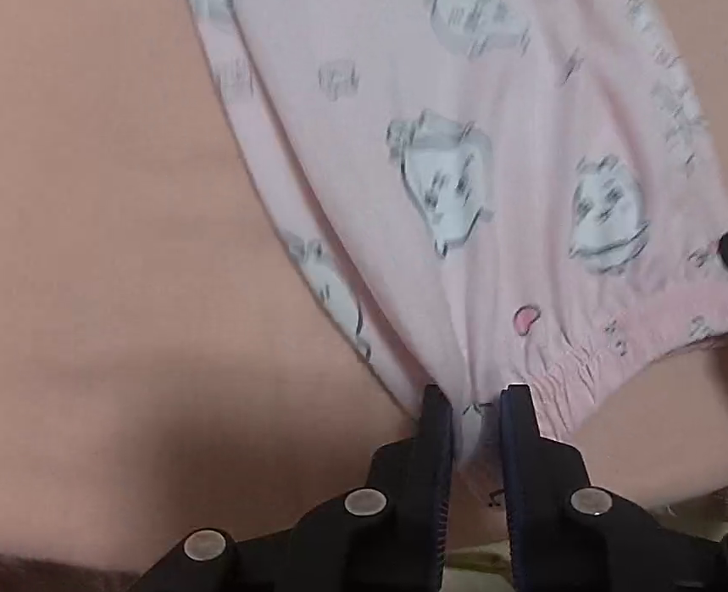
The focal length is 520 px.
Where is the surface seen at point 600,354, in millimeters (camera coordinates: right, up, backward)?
(68, -18, -141)

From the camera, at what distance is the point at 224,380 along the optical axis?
0.402ft

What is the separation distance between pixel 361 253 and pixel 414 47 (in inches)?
2.52

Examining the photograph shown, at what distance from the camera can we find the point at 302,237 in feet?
0.423

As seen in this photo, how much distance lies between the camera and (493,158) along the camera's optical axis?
0.139m

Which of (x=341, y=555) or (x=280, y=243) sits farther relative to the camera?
(x=280, y=243)

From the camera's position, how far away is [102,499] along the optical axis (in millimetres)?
110

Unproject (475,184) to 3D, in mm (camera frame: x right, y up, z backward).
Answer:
(30, 30, -137)

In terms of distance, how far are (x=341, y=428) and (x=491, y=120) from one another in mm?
94

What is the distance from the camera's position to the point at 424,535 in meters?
0.074

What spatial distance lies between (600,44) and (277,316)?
14.4cm

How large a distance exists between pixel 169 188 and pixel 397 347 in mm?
71

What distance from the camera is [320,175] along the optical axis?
0.127m

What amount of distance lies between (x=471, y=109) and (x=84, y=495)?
0.146 meters

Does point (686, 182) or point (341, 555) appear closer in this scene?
point (341, 555)

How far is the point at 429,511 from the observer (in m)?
0.079

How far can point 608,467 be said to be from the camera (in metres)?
0.144

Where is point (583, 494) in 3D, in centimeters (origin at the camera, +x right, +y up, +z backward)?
(3.3, -3.2, -7.3)

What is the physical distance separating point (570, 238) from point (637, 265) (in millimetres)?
27

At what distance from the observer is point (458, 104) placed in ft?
0.457
